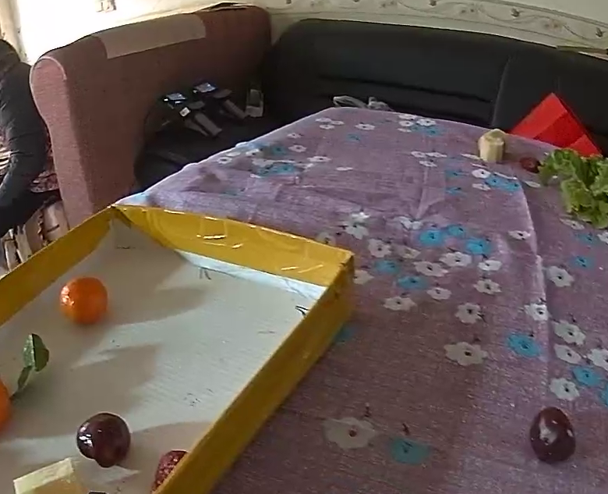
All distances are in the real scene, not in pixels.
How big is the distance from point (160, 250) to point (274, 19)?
5.825ft

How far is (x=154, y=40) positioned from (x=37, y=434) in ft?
4.70

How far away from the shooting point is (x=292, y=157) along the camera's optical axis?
58.0 cm

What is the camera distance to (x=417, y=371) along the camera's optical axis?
0.27 meters

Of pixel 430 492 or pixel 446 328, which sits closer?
pixel 430 492

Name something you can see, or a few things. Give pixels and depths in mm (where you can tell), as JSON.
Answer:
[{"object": "pale chunk", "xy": [491, 143], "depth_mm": 574}, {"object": "small red fruit", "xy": [169, 465]}, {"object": "yellow-rimmed white tray", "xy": [257, 243], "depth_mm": 344}, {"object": "red packet", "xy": [553, 122], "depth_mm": 985}]

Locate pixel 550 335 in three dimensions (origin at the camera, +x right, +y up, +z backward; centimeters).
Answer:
(17.0, -5.0, -29.5)

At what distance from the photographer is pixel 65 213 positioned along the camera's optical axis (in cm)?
147.8

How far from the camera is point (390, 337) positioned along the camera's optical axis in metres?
0.30

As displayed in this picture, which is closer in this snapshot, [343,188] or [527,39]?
[343,188]

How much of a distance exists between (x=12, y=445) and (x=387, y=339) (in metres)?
0.24

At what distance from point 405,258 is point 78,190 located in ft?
4.20

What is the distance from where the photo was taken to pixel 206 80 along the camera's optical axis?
1.61m

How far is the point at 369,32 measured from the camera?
154.7cm

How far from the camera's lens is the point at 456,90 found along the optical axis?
1.42m

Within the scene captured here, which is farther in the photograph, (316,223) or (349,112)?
(349,112)

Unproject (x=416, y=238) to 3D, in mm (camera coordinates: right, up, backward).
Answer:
(96, 10, -404)

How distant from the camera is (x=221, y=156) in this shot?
1.939 feet
